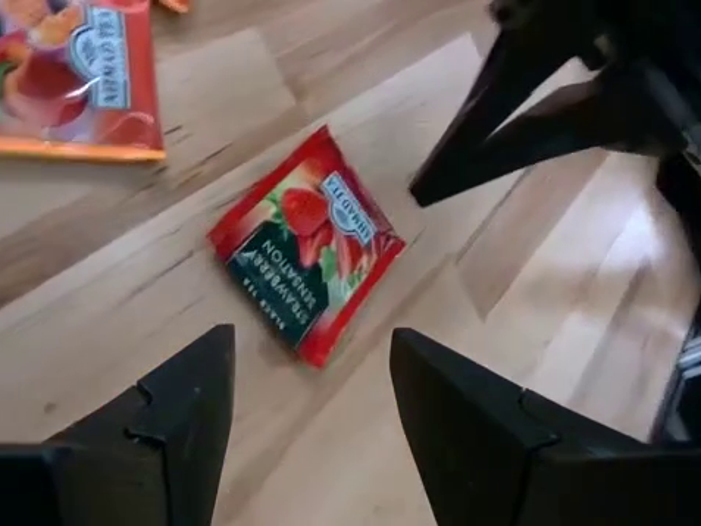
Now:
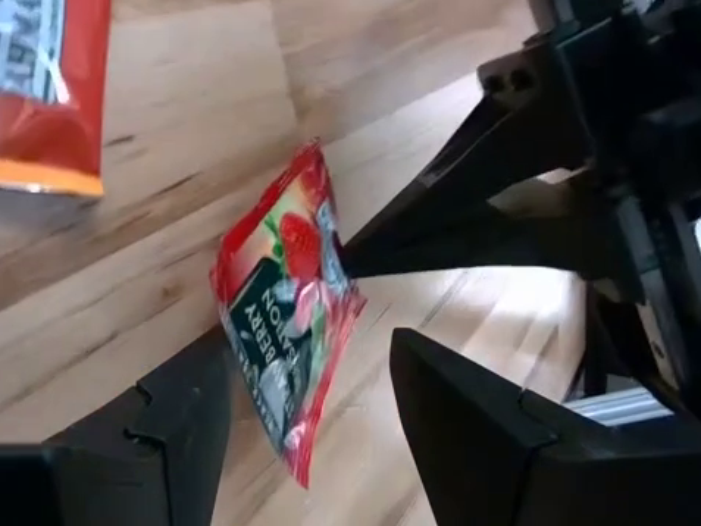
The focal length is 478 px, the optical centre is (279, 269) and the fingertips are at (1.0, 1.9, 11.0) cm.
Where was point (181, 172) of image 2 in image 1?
[218, 145]
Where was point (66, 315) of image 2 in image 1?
[158, 239]
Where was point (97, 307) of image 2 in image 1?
[177, 234]
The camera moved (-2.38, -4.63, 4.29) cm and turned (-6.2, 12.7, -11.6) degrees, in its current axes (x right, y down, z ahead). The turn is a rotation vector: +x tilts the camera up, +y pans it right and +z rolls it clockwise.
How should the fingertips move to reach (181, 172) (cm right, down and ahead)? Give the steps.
In image 1: (218, 145)
Lens distortion: small
Corrected for the turn = (218, 145) rotated by (6.2, -12.7, 11.6) degrees = (136, 58)
Disparity in y = 58 − 172 = -114 px
Pixels from centre = 58 − 269 = -211 px
Depth = (focal length × move down − pixels from centre × move ahead) / disparity = (478 × (-4.63) − (-211) × 4.29) / (-114) = (-2213.14 − (-905.19)) / (-114) = -1307.95 / (-114) = 11.5 cm
Right of the camera = (x − centre x) × depth / focal length = (181 − 279) × 11.5 / 478 = -2.4 cm
Down from the camera = (y − centre y) × depth / focal length = (172 − 269) × 11.5 / 478 = -2.3 cm
Offset = (right, down, depth) − fingertips = (-2.4, -2.3, 11.5) − (1.0, 1.9, 11.0) = (-3.4, -4.2, 0.5) cm
Would the fingertips close on that exact spot? no
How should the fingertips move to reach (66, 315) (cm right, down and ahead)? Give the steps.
In image 1: (158, 239)
Lens distortion: small
Corrected for the turn = (158, 239) rotated by (6.2, -12.7, 11.6) degrees = (49, 144)
Disparity in y = 144 − 315 = -171 px
Pixels from centre = 144 − 269 = -125 px
Depth = (focal length × move down − pixels from centre × move ahead) / disparity = (478 × (-4.63) − (-125) × 4.29) / (-171) = (-2213.14 − (-536.25)) / (-171) = -1676.89 / (-171) = 9.8 cm
Right of the camera = (x − centre x) × depth / focal length = (66 − 279) × 9.8 / 478 = -4.4 cm
Down from the camera = (y − centre y) × depth / focal length = (315 − 269) × 9.8 / 478 = 0.9 cm
Offset = (right, down, depth) − fingertips = (-4.4, 0.9, 9.8) − (1.0, 1.9, 11.0) = (-5.4, -1.0, -1.2) cm
Would the fingertips close on that exact spot? no
